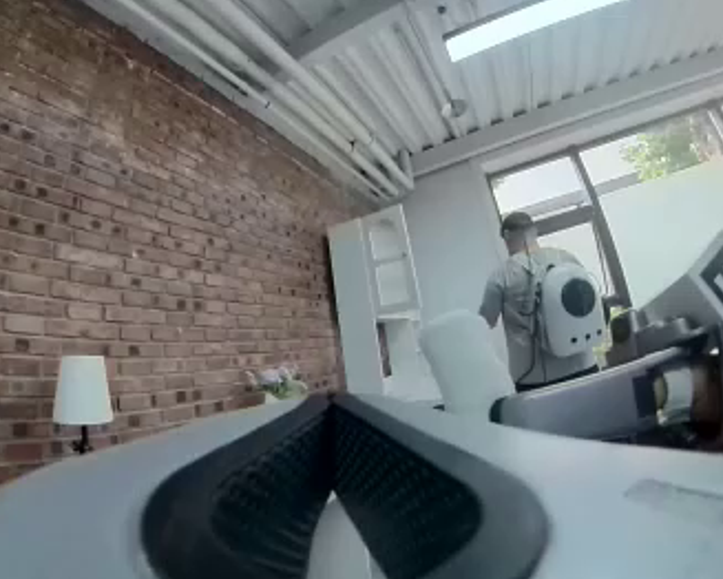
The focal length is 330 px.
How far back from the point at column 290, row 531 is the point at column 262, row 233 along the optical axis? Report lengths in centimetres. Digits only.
161
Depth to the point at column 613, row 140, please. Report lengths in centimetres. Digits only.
273
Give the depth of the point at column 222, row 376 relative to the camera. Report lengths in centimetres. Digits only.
130
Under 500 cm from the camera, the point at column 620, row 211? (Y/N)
Y
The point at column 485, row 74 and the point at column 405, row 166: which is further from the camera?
point at column 405, row 166
